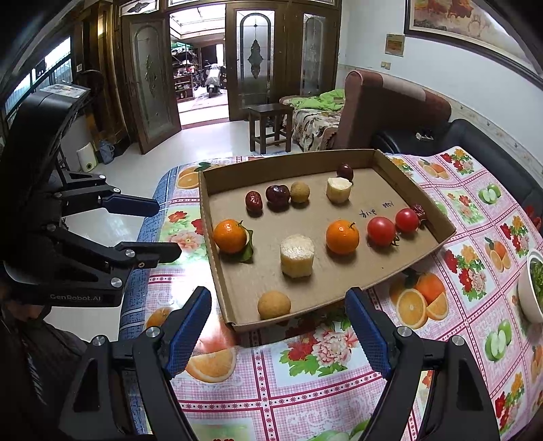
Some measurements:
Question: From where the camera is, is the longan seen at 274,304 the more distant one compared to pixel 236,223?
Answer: No.

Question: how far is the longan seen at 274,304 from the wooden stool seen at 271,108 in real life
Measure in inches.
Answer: 76.7 inches.

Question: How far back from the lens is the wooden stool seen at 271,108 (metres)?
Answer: 1.686 metres.

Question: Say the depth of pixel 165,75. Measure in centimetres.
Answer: 177.8 centimetres.

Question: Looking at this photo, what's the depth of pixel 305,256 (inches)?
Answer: 7.1 inches.

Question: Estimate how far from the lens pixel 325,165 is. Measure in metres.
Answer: 0.316 metres.

